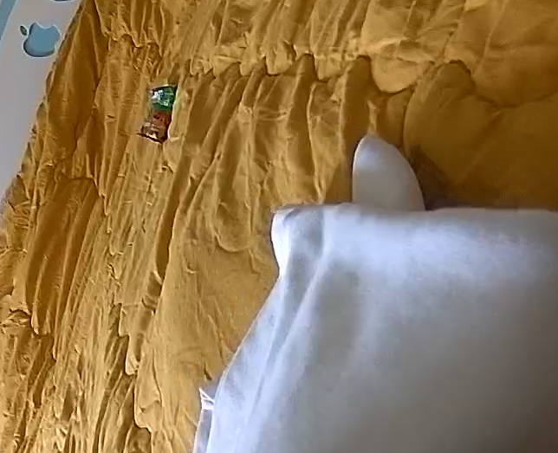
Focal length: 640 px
1. With the spot at pixel (x=67, y=376) as zero, what's the depth of the spot at pixel (x=0, y=376), in millimetres?
340
2. Estimate the real-world distance between the spot at pixel (x=337, y=174) and the spot at pixel (x=88, y=58). Give it in millimetres.
1281
3. What's the 3D distance the spot at pixel (x=551, y=120) to the spot at pixel (x=67, y=376), in millimetres?
1109
4. I need to know: is the spot at pixel (x=88, y=58) over 2100mm from the camera? Yes or no?
no
